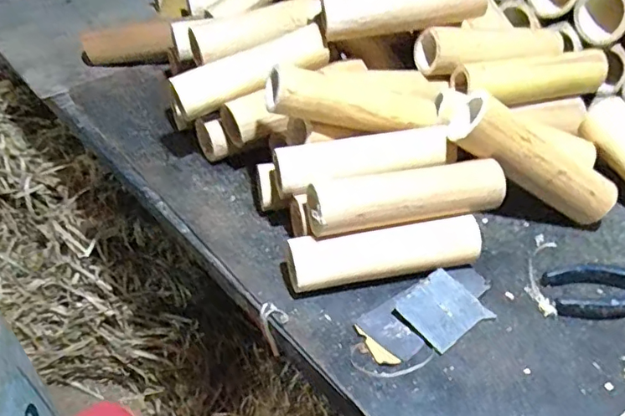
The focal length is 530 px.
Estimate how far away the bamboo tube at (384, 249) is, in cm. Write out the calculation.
Edges: (287, 267), (481, 234)
True size ≈ 18.5 cm
Size in the image = √((481 - 287)² + (267 - 234)²) = 197 px
Depth = focal length × true size / size in the image = 530 × 18.5 / 197 = 49.8 cm
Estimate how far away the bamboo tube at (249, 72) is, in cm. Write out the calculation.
Edges: (175, 103), (323, 40)
True size ≈ 18.0 cm
Size in the image = √((323 - 175)² + (103 - 40)²) = 161 px
Depth = focal length × true size / size in the image = 530 × 18.0 / 161 = 59.3 cm
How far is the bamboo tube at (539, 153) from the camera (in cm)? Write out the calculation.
Edges: (455, 107), (611, 209)
True size ≈ 18.4 cm
Size in the image = √((611 - 455)² + (209 - 107)²) = 186 px
Depth = focal length × true size / size in the image = 530 × 18.4 / 186 = 52.4 cm
